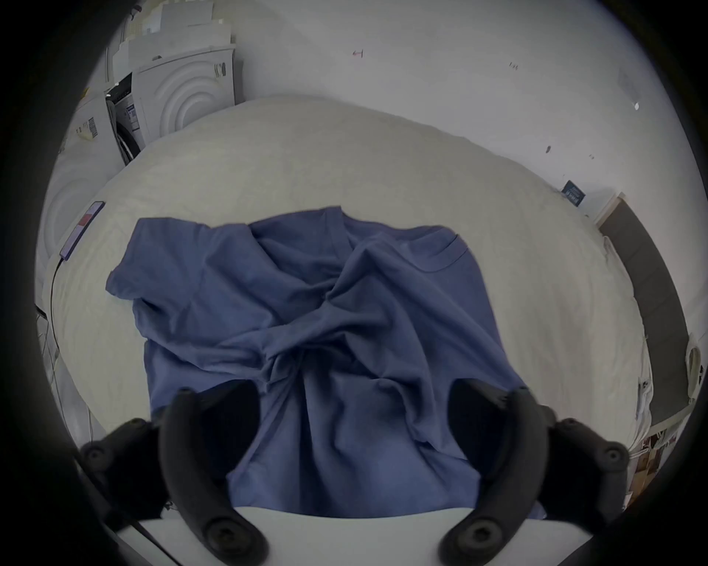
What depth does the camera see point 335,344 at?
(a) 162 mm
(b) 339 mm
a
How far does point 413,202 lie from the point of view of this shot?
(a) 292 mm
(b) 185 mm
a
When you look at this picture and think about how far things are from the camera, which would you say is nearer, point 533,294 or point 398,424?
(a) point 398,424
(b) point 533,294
a
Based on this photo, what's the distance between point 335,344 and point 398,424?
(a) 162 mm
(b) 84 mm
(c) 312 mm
b
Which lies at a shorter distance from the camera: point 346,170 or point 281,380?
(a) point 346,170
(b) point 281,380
b
